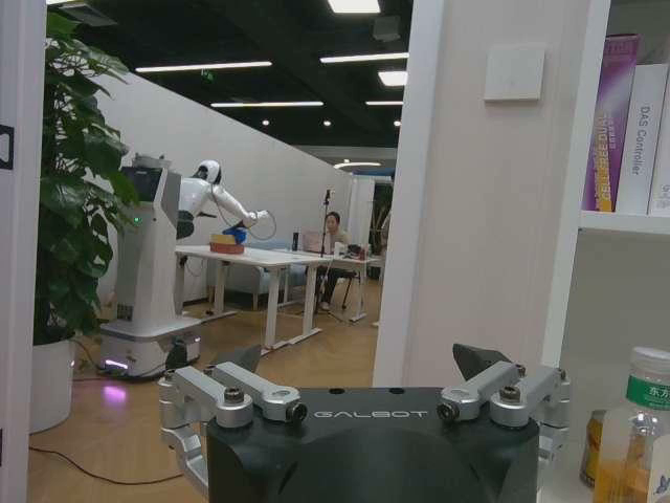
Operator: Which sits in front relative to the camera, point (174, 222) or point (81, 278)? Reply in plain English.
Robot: The closer one is point (81, 278).
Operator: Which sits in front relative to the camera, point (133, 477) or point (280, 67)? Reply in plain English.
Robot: The closer one is point (133, 477).
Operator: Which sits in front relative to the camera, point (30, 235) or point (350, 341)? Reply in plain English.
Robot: The closer one is point (30, 235).
